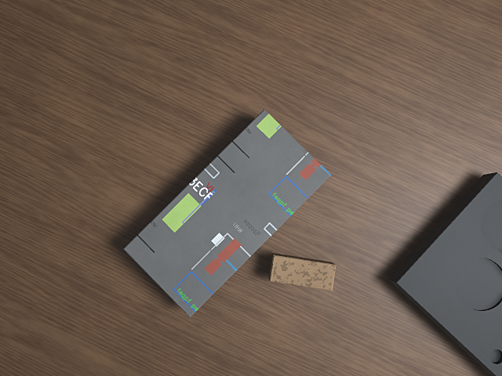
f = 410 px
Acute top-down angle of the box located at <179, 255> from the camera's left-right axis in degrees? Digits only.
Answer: 45
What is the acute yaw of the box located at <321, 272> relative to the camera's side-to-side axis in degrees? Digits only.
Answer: 9
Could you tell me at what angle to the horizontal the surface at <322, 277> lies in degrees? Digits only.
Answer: 0
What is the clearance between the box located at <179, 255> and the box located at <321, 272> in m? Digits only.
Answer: 0.013
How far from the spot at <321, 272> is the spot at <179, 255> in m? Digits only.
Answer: 0.116
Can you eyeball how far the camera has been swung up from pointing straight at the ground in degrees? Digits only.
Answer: 4
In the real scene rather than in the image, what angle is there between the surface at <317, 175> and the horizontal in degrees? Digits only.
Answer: 0
